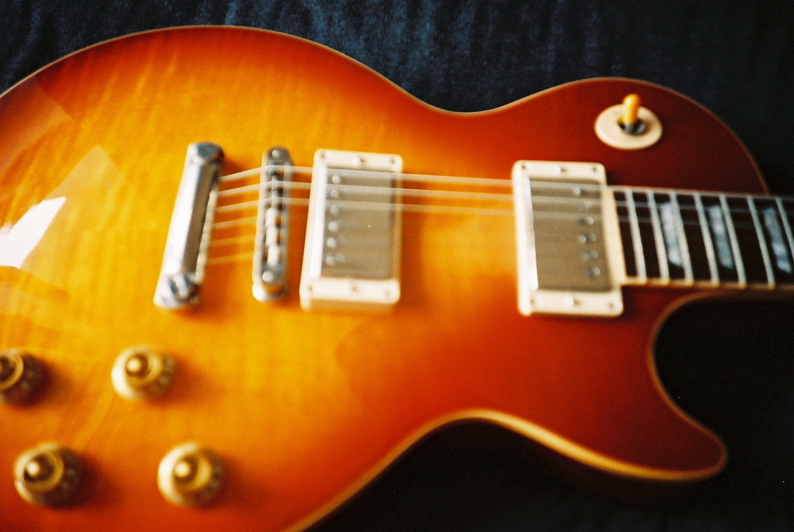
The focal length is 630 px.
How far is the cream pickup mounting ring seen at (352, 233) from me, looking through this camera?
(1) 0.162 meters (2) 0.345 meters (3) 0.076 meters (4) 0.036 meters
(2) 0.345 meters
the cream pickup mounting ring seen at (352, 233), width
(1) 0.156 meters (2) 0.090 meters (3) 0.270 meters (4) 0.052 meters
(4) 0.052 meters
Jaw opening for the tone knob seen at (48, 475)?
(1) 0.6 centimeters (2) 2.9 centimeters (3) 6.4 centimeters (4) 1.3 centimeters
(2) 2.9 centimeters
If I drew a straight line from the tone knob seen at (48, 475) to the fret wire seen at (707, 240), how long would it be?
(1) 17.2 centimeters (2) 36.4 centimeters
(2) 36.4 centimeters
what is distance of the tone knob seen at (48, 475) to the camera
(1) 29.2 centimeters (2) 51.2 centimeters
(1) 29.2 centimeters
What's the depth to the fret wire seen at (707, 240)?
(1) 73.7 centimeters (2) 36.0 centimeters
(2) 36.0 centimeters
